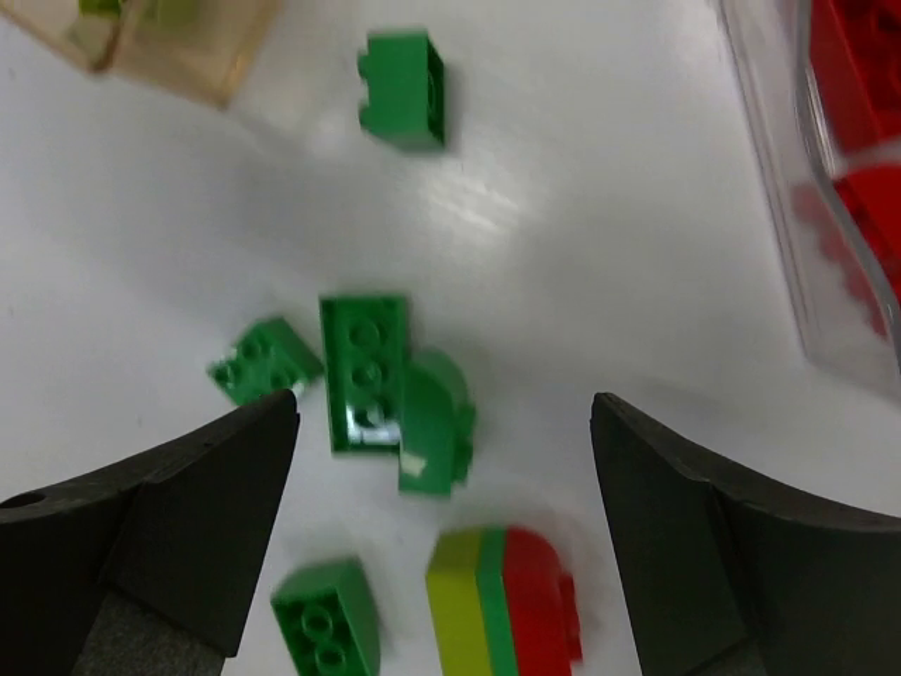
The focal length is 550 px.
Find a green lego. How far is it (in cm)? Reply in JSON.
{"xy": [324, 606], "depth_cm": 21.9}
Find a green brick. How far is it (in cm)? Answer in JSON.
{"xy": [271, 359], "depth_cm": 20.8}
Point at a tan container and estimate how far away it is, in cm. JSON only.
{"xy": [192, 48], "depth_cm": 21.1}
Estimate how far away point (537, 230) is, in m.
0.20
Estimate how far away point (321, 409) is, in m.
0.23
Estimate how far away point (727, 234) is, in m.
0.19
